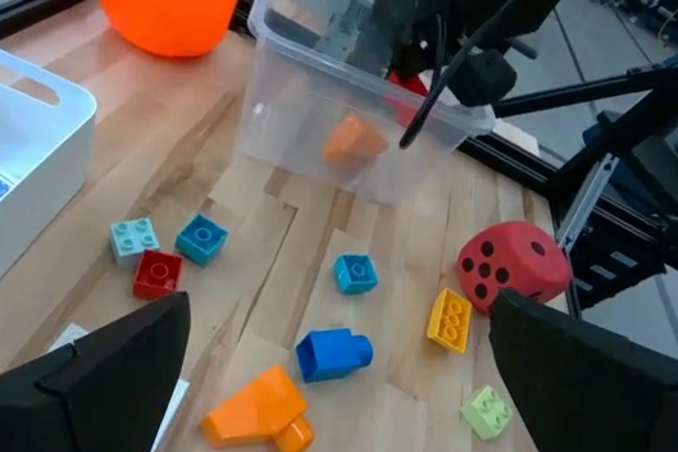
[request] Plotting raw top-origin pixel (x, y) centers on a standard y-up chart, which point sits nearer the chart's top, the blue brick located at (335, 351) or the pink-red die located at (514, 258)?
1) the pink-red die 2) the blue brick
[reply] 2) the blue brick
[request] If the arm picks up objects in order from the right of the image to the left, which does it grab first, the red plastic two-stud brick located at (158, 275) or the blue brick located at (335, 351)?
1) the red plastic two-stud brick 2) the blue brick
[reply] 2) the blue brick
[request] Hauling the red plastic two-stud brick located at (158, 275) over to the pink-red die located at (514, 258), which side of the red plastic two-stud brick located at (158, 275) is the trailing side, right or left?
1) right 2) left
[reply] 2) left
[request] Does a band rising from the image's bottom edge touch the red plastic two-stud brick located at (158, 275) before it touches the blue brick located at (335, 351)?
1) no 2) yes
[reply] 1) no
